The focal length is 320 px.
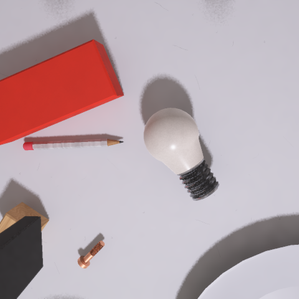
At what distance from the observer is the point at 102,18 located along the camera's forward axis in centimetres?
26.3

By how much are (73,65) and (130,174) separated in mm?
102

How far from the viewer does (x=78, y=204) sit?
0.963ft

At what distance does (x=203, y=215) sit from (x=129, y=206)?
67mm

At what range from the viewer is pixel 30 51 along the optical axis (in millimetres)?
274

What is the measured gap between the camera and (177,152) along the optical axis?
0.772 feet

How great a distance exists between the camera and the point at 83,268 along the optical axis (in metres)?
0.30

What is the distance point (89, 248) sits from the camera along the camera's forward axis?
11.82 inches

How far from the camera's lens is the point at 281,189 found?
272 millimetres

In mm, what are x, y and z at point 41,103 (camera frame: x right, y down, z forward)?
(-81, -35, 248)

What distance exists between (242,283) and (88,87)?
8.22 inches

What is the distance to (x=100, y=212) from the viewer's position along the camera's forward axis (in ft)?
0.96

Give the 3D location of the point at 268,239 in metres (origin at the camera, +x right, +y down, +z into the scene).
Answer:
(0.106, 0.080, 0.281)

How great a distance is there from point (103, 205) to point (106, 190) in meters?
0.01
